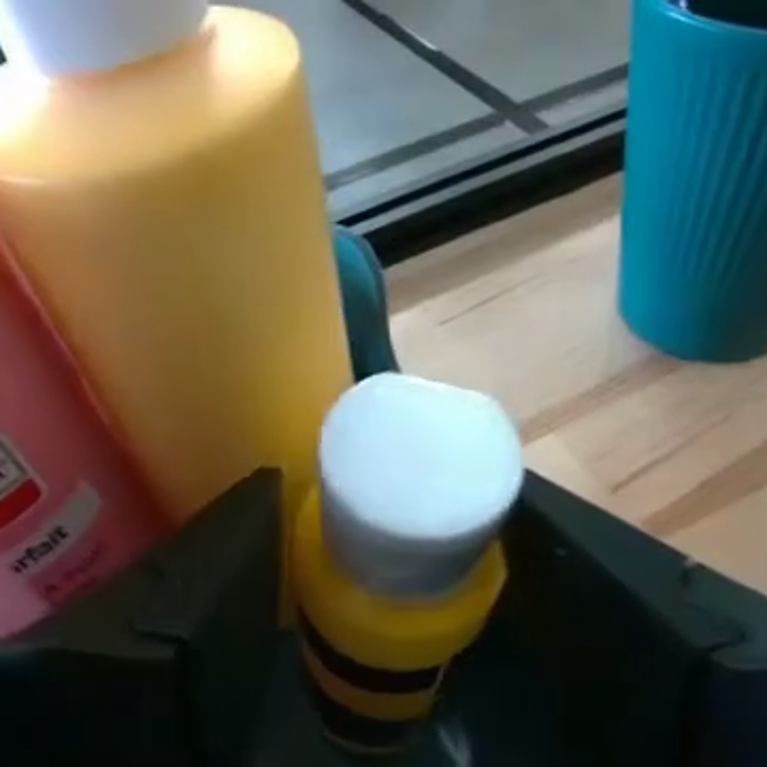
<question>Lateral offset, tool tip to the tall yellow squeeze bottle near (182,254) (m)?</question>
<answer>0.028m left</answer>
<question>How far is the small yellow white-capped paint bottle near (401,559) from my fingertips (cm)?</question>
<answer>Approx. 2.8cm</answer>
